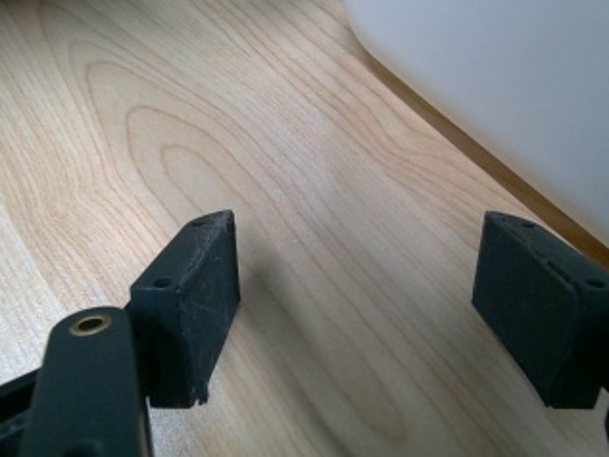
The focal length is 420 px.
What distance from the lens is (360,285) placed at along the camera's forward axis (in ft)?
0.350

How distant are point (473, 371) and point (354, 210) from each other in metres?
0.051

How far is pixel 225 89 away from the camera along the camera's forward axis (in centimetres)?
14.2

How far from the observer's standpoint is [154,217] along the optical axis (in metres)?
0.119

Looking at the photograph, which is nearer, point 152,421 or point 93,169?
point 152,421

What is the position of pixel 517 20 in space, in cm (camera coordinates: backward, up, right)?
(-8.6, 4.4, 4.5)

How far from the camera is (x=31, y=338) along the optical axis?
0.103m

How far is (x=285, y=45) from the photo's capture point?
6.00 inches

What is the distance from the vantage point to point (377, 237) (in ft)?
0.372

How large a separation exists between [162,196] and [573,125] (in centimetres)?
10.6

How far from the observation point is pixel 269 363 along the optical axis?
0.098m

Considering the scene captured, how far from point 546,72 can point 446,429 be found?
8.1 centimetres

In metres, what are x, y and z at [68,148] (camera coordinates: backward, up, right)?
(-0.132, 0.025, -0.073)

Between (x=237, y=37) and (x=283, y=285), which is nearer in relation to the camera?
(x=283, y=285)

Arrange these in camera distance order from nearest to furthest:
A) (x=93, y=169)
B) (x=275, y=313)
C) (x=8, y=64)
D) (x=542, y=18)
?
(x=542, y=18)
(x=275, y=313)
(x=93, y=169)
(x=8, y=64)

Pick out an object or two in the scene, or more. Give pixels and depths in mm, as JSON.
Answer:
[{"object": "white bin", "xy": [581, 104], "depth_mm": 84}]

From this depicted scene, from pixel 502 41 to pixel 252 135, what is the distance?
74mm

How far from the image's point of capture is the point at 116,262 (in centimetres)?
11.2
